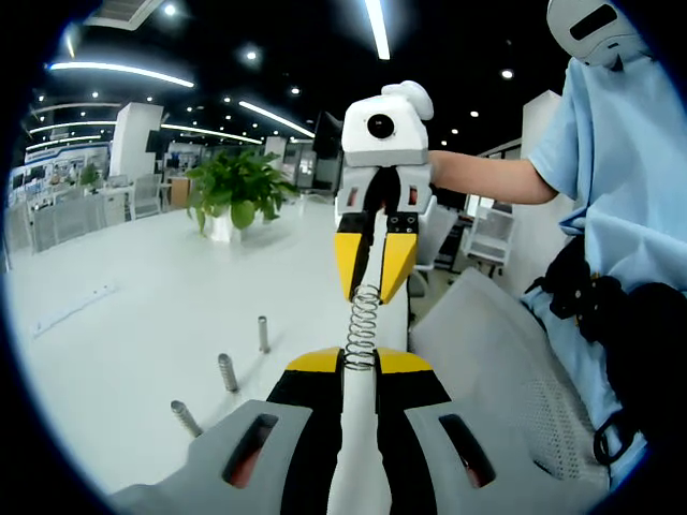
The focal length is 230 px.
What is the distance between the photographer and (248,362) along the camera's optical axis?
25.2 cm

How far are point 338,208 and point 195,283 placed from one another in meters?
0.395

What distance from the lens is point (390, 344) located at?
34.1 cm

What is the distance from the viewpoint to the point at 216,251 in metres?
0.570

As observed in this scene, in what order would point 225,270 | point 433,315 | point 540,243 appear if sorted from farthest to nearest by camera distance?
point 540,243 → point 225,270 → point 433,315

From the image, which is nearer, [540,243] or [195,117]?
[540,243]

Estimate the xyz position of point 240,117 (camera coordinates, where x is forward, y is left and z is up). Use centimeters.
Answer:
(462.9, 290.3, 342.4)

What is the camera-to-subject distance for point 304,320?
37.0 cm

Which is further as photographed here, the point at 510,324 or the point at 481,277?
the point at 481,277

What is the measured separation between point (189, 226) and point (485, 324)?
3.196 ft

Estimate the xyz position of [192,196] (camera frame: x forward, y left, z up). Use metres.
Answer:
(0.600, 0.530, 0.175)

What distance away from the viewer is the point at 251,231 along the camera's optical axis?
31.71 inches

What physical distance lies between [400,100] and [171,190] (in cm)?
436.1

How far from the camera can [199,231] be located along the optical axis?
2.317 feet

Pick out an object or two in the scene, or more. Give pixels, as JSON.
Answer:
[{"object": "spring", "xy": [364, 323]}]

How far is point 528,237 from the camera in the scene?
170.8 centimetres

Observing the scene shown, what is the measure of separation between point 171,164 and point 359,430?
629.6cm

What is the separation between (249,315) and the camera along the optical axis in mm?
347
